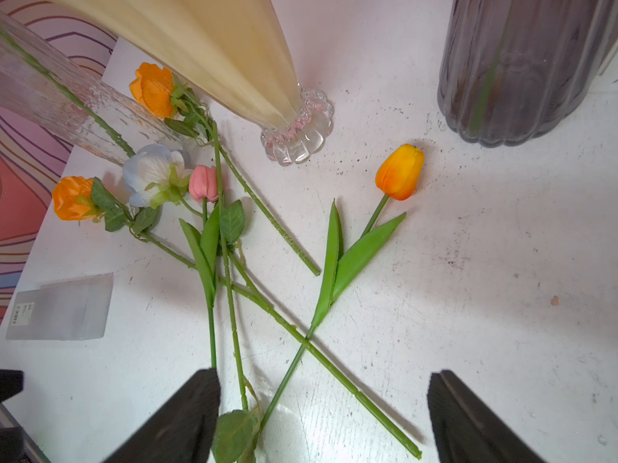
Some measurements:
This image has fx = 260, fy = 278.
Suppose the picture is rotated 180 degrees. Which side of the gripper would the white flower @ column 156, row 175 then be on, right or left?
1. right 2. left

1

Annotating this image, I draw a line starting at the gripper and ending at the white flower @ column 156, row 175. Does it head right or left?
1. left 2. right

1

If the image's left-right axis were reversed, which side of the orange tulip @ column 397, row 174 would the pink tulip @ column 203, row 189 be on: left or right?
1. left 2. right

2

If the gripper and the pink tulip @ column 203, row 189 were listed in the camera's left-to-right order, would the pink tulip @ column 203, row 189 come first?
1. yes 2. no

1

